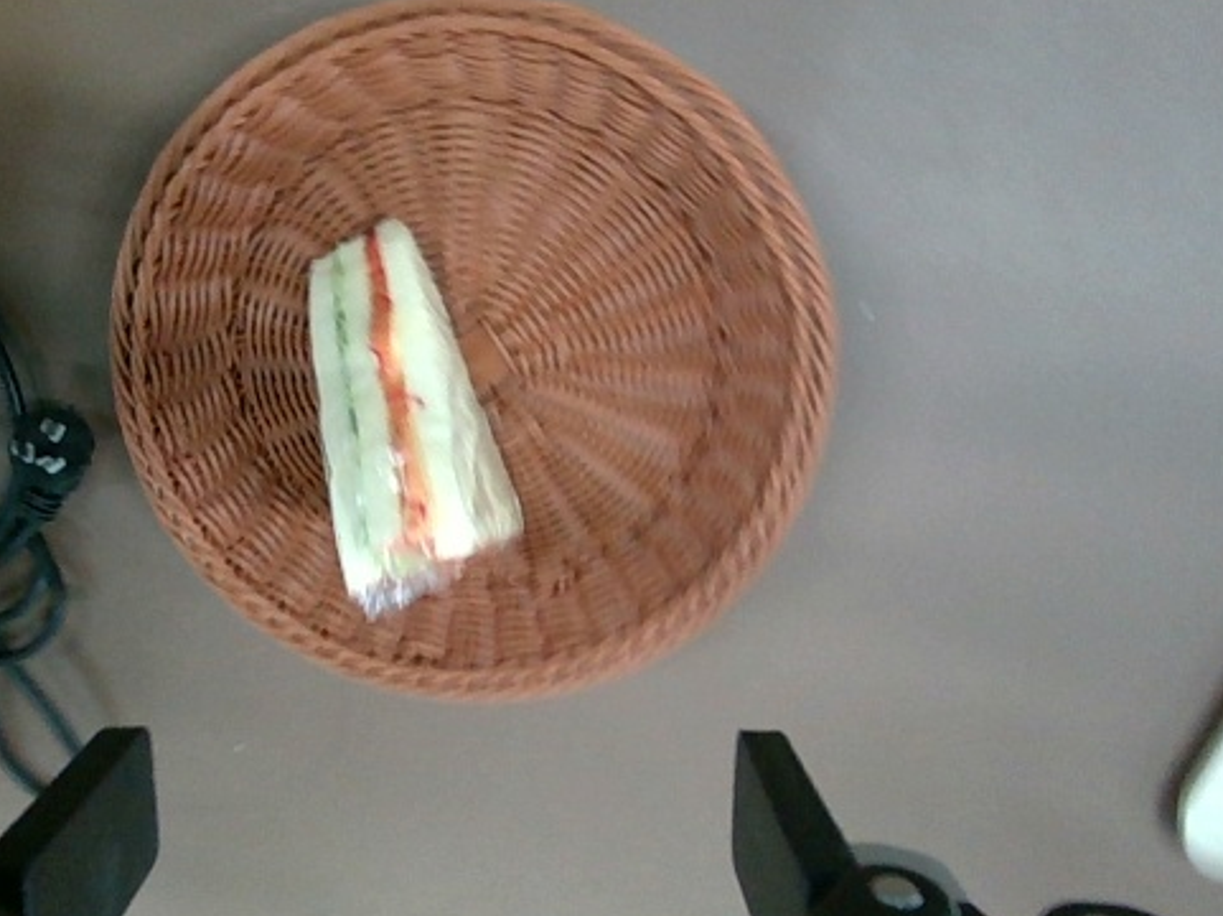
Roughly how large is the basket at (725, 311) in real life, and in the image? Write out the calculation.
True size ≈ 29.1 cm
Edge pixels: (134, 458), (812, 232)
Size in the image = √((812 − 134)² + (458 − 232)²) = 715 px
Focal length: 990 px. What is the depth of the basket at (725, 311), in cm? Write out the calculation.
Depth = focal length × true size ÷ size in the image = 990 × 29.1 ÷ 715 = 40.3 cm
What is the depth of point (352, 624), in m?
0.445
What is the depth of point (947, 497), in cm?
46.1
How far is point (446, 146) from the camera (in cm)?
41.1
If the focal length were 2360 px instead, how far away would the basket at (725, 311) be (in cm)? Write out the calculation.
Depth = focal length × true size ÷ size in the image = 2360 × 29.1 ÷ 715 = 96.1 cm
